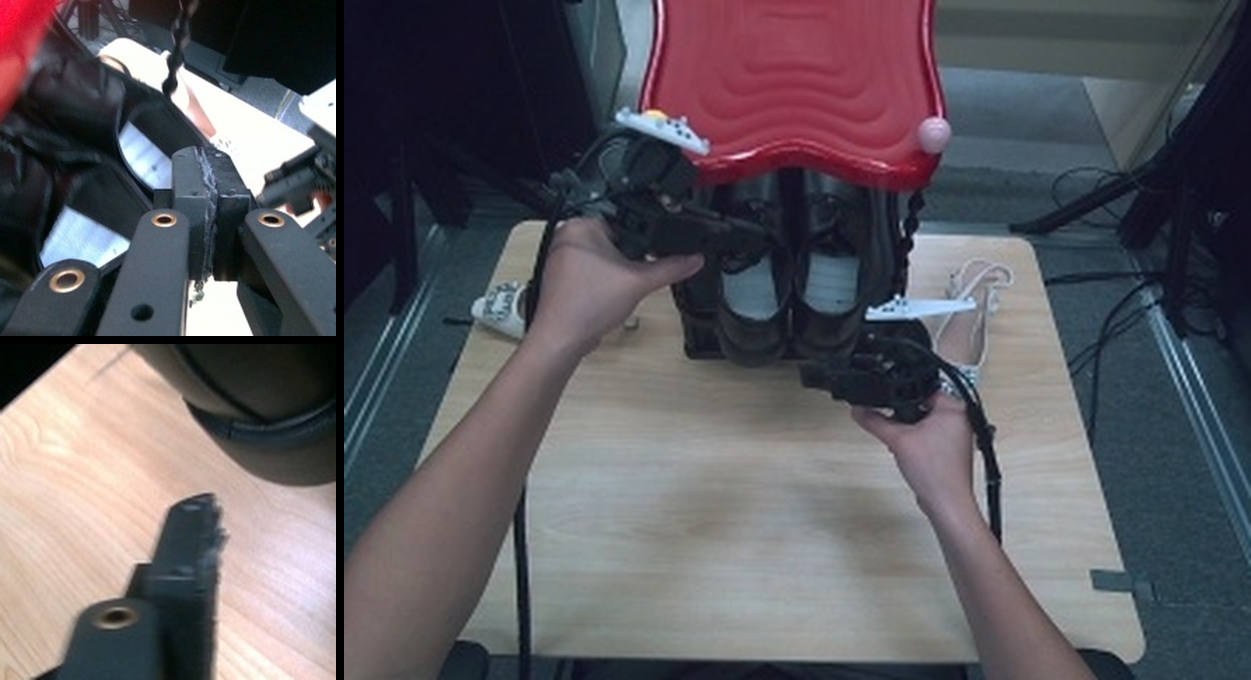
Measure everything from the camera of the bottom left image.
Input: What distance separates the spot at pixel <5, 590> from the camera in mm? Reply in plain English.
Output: The z-distance from the camera to the spot at pixel <5, 590> is 369 mm.
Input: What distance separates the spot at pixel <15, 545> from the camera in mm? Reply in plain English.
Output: The z-distance from the camera to the spot at pixel <15, 545> is 394 mm.
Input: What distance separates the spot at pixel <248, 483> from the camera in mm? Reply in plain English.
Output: The z-distance from the camera to the spot at pixel <248, 483> is 317 mm.
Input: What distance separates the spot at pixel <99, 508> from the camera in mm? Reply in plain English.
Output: The z-distance from the camera to the spot at pixel <99, 508> is 372 mm.
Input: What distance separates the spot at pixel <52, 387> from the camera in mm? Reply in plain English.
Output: The z-distance from the camera to the spot at pixel <52, 387> is 511 mm.
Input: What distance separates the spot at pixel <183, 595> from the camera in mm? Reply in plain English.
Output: The z-distance from the camera to the spot at pixel <183, 595> is 75 mm.
